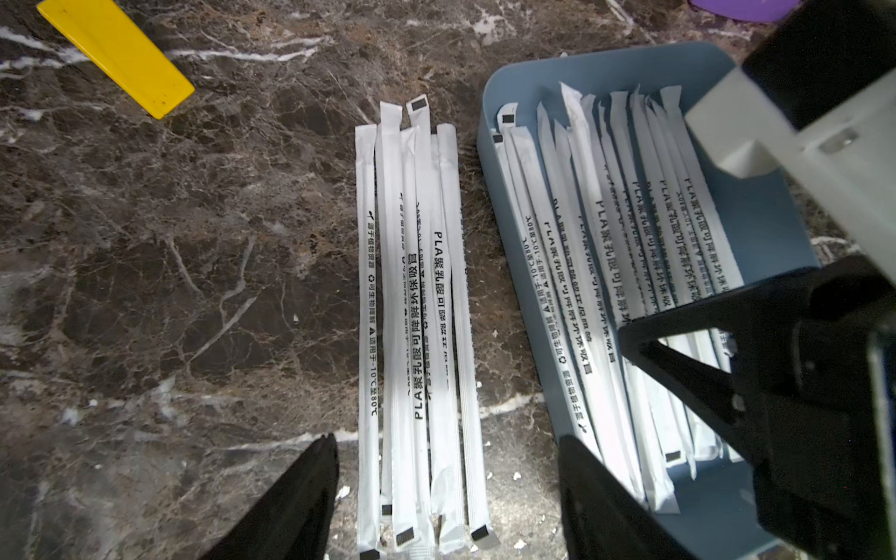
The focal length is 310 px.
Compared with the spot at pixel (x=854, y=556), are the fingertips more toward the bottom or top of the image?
Top
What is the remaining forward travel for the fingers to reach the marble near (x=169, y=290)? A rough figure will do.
9 centimetres
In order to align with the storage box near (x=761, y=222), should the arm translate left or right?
Right
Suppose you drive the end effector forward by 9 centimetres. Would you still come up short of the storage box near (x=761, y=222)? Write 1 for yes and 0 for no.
1
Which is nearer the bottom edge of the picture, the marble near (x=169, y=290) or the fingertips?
The fingertips
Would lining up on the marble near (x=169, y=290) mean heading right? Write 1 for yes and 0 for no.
0
